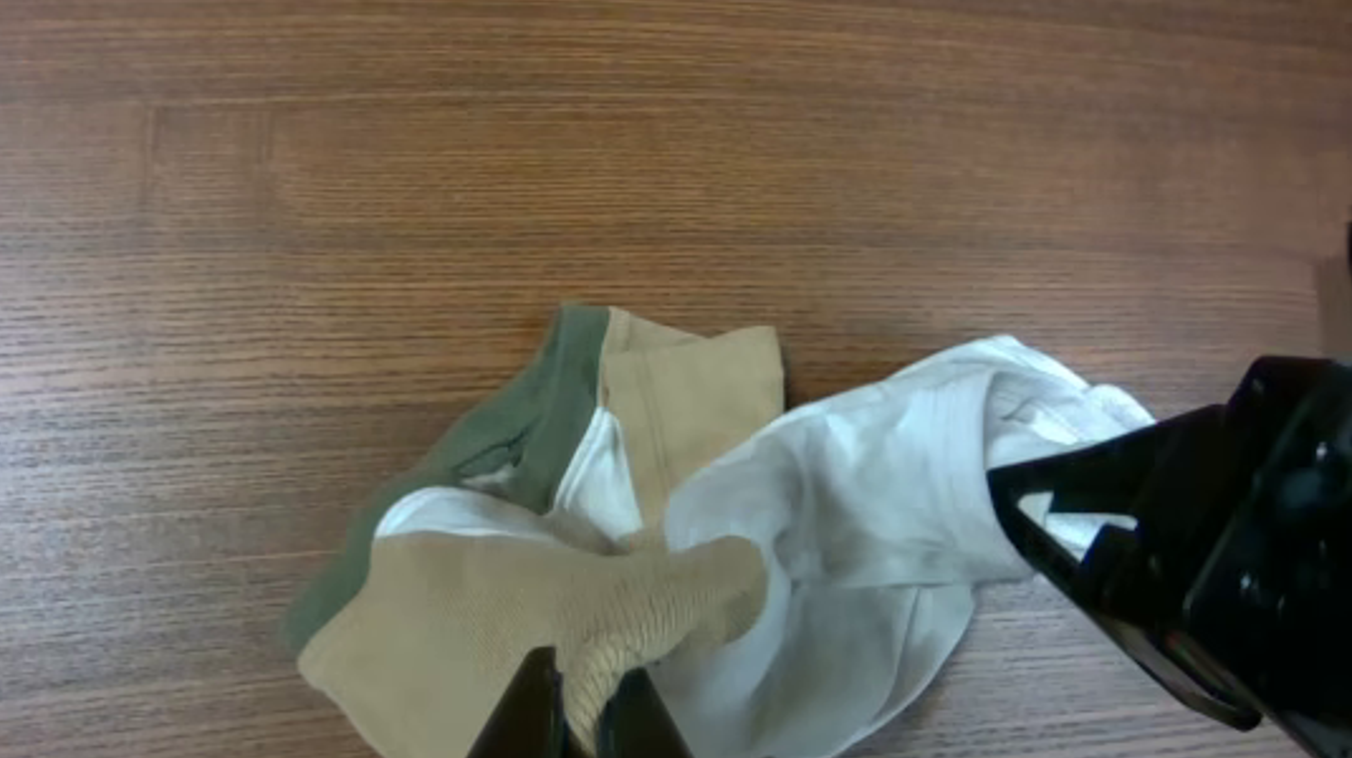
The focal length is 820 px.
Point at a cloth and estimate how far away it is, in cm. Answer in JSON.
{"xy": [850, 488], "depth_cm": 25.8}
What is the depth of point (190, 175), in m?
0.266
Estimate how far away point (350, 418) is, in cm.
25.9
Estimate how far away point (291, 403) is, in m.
0.257
